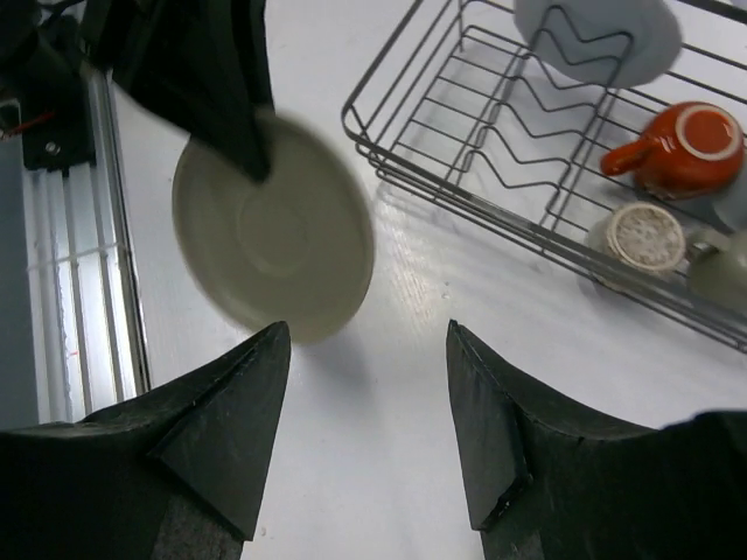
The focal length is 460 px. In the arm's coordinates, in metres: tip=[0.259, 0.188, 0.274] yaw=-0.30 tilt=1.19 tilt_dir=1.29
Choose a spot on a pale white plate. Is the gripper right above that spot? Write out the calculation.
Pale white plate: at (278, 250)
Where the gripper would land: (390, 393)
Gap right in the picture ≈ -0.065 m
Gap up in the picture ≈ 0.075 m
Picture right, in the arm's axes = (cos(yaw), sin(yaw)) = (cos(-0.30), sin(-0.30)) = (0.955, -0.296)
Picture up, in the arm's axes = (-sin(yaw), cos(yaw)) = (0.296, 0.955)
Move = gap right · picture right + gap up · picture up = -0.065 · (0.955, -0.296) + 0.075 · (0.296, 0.955) = (-0.040, 0.091) m
New position = tip + move = (0.259, 0.188) + (-0.040, 0.091) = (0.219, 0.279) m
Length of the move = √((-0.040)² + 0.091²) = 0.099 m
Lined up (within 0.02 m)? 0.099 ≥ 0.02, so no
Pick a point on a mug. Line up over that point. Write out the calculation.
Mug: at (689, 152)
Where the gripper would land: (390, 393)
Gap right in the picture ≈ 0.246 m
Gap up in the picture ≈ 0.186 m
Picture right, in the arm's axes = (cos(yaw), sin(yaw)) = (cos(-0.30), sin(-0.30)) = (0.955, -0.296)
Picture up, in the arm's axes = (-sin(yaw), cos(yaw)) = (0.296, 0.955)
Move = gap right · picture right + gap up · picture up = 0.246 · (0.955, -0.296) + 0.186 · (0.296, 0.955) = (0.290, 0.105) m
New position = tip + move = (0.259, 0.188) + (0.290, 0.105) = (0.549, 0.293) m
Length of the move = √(0.290² + 0.105²) = 0.308 m
Lined up before the move (within 0.02 m)? 0.308 ≥ 0.02, so no
